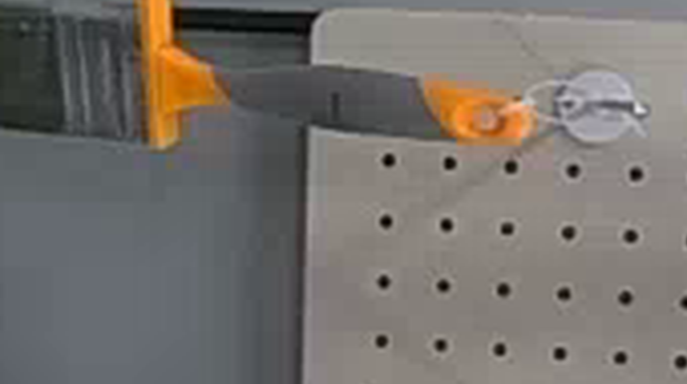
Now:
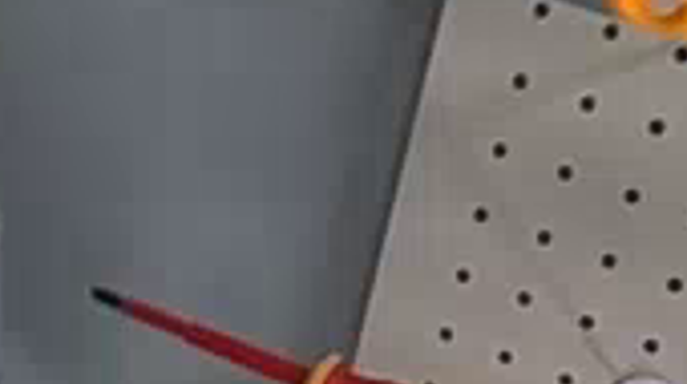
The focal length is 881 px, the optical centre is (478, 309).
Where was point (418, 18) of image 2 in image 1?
[285, 194]
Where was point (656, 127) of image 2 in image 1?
[507, 229]
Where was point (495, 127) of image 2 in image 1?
[375, 264]
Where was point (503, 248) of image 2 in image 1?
[407, 364]
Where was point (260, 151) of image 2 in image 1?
[169, 343]
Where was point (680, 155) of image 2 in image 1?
[533, 246]
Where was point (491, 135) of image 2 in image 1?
[373, 271]
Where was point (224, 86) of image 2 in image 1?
[123, 295]
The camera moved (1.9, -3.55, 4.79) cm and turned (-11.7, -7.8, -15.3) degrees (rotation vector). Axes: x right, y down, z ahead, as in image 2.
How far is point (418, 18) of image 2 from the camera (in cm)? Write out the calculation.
In image 1: (285, 194)
Lens distortion: small
With the camera's turn undone = (285, 194) rotated by (11.7, 7.8, 15.3) degrees = (463, -24)
Disparity in x = 463 - 418 = 45 px
Pixels from centre = 463 - 478 = -15 px
Depth = (focal length * move right - pixels from centre * move ahead) / disparity = (881 * 1.9 - (-15) * 4.79) / 45 = (1673.9 - (-71.85)) / 45 = 1745.75 / 45 = 38.8 cm
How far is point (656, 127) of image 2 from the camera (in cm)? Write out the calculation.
In image 1: (507, 229)
Lens distortion: small
With the camera's turn undone = (507, 229) rotated by (11.7, 7.8, 15.3) degrees = (677, 69)
Disparity in y = 69 - 127 = -58 px
Pixels from centre = 69 - 309 = -240 px
Depth = (focal length * move down - pixels from centre * move ahead) / disparity = (881 * (-3.55) - (-240) * 4.79) / (-58) = (-3127.55 - (-1149.6)) / (-58) = -1977.95 / (-58) = 34.1 cm
